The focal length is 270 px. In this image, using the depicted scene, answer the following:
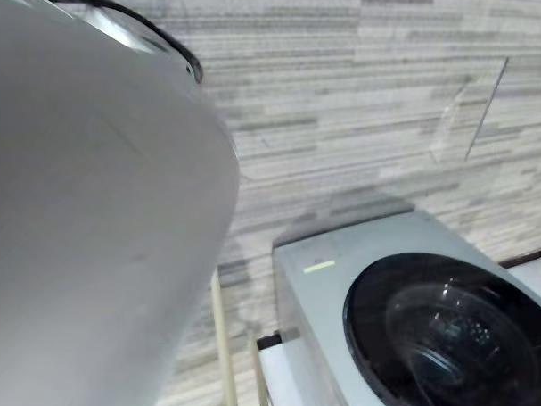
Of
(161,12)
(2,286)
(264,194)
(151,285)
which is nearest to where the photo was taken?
(2,286)

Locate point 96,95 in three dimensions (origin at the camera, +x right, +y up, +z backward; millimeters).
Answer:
(-78, 48, -127)

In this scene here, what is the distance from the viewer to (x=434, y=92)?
29.67 inches

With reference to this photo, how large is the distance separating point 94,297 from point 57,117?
0.240ft

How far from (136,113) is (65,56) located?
34 mm

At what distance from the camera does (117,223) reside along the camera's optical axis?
12.5 cm

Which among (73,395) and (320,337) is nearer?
(73,395)

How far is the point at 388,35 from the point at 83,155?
73.9cm

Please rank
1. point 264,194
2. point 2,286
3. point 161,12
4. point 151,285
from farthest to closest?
1. point 264,194
2. point 161,12
3. point 151,285
4. point 2,286

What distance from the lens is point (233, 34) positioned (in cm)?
57.2

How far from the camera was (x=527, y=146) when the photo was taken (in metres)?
0.94

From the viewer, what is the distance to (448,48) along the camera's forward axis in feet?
2.28

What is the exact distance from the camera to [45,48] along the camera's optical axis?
0.372 feet

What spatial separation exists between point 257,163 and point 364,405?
59.9cm

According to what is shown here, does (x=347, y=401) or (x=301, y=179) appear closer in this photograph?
(x=347, y=401)

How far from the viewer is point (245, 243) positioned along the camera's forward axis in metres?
0.85

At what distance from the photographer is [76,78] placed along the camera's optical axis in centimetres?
12.0

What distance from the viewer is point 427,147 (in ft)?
2.76

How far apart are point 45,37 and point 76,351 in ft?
0.42

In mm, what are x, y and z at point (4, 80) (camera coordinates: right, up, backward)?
(-92, 42, -96)

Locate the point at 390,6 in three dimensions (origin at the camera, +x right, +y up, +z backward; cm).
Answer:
(27.0, 43.8, -60.9)

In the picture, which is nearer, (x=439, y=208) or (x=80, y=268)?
(x=80, y=268)
